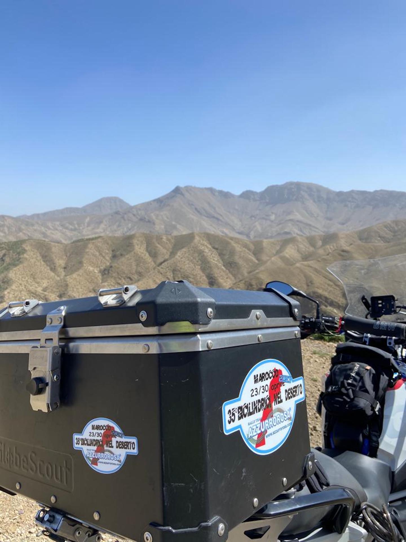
1. narrower than 2 cm, the top case latch? Answer yes or no.
no
2. Check the length of the top case latch. A rough figure will do.
13 cm
3. Distance of the rally sticker located at (264, 407) relative to the top case latch located at (47, 365)? A rough figure will do.
27 cm
